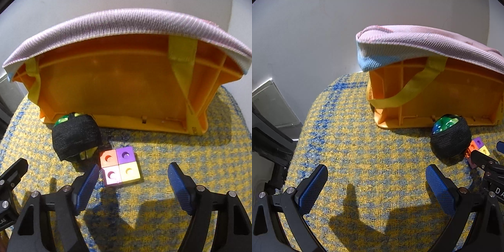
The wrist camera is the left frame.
How much distance separates the camera from the orange plastic bin at column 116, row 85? Answer: 0.123 m
Now find how far the green cap at column 76, row 138 is from the spot at pixel column 158, row 150. Answer: 0.100 m
How far back from the green cap at column 76, row 138 is the spot at pixel column 156, row 106 along the optical axis? Answer: 0.033 m
please estimate depth for the spot at pixel column 182, row 110 Answer: 0.135 m
What's the z-distance of the spot at pixel column 121, row 56 from the camera? Answer: 0.086 m
What is the depth value of the spot at pixel column 83, row 179? Answer: 0.083 m
